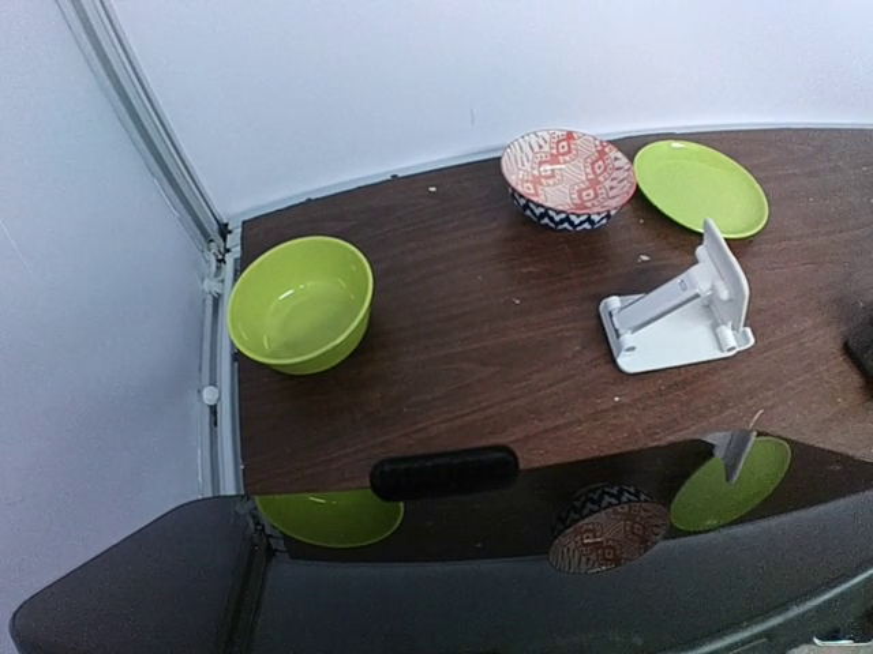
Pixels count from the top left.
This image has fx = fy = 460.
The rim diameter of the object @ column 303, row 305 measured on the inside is 4.2 in.
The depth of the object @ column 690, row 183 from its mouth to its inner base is 0.5 in.
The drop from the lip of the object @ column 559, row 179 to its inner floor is 1.8 in.
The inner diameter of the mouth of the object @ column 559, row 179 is 4.4 in.
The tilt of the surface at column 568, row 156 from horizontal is 69 deg.
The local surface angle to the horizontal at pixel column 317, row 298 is 13 deg.
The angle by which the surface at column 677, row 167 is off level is 8 deg.
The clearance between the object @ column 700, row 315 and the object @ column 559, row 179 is 2.2 in.
